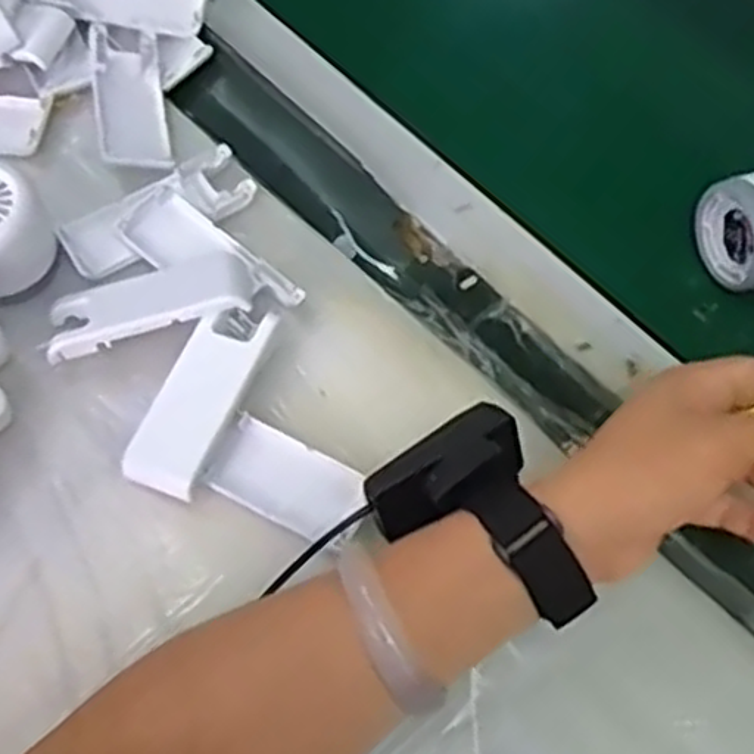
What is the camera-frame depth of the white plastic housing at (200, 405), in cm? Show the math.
Opposite edges: (241, 313), (151, 488)
Physical size across the view: about 9.5 cm
Apparent size = sqrt((241 - 151)^2 + (488 - 313)^2) = 197 px
Focal length: about 950 px
Distance = focal length * physical size / apparent size = 950 * 9.5 / 197 = 45.8 cm
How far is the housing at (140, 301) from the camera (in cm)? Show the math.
Opposite edges: (49, 345), (259, 286)
Physical size across the view: about 11.1 cm
Apparent size = sqrt((259 - 49)^2 + (345 - 286)^2) = 218 px
Distance = focal length * physical size / apparent size = 950 * 11.1 / 218 = 48.4 cm
